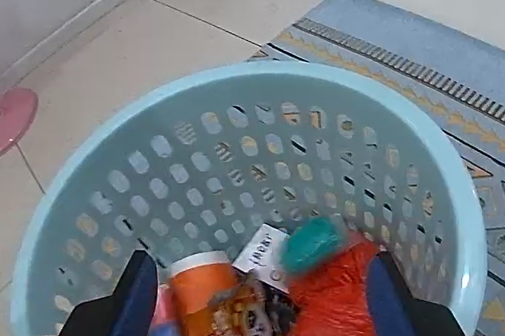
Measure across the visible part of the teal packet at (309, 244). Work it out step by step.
True span ≈ 5.7 cm
Edge pixels: (281, 262), (341, 224)
Span in pixels = √((341 − 281)² + (262 − 224)²) = 71 px
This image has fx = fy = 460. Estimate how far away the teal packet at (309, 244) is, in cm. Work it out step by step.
Distance = focal length × true span / span in pixels = 460 × 5.7 / 71 = 36.9 cm
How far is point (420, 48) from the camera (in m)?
0.64
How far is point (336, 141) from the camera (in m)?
0.31
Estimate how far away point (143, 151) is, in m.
0.33
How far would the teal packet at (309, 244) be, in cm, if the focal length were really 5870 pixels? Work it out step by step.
Distance = focal length × true span / span in pixels = 5870 × 5.7 / 71 = 471.3 cm
